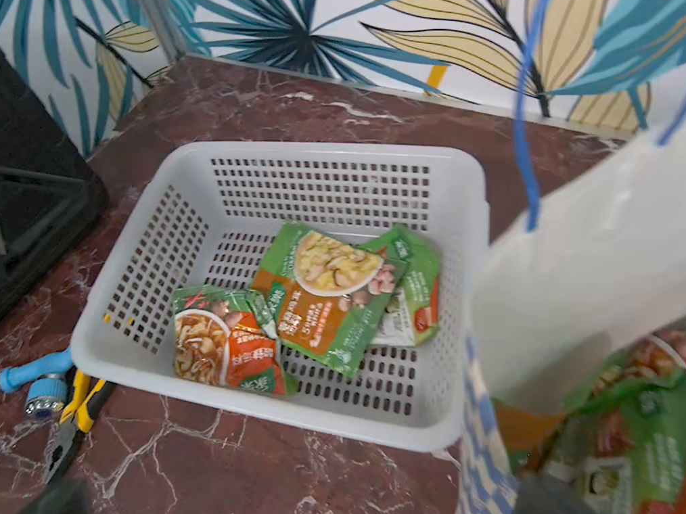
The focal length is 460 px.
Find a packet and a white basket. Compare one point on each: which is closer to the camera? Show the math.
Packet: pixel (326, 283), depth ~ 48.0 cm
White basket: pixel (218, 201), depth ~ 57.4 cm
Compare the depths: 48.0 < 57.4
Closer to the camera: packet
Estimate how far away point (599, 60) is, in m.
0.522
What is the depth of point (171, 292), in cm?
51.6
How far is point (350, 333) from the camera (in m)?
0.444
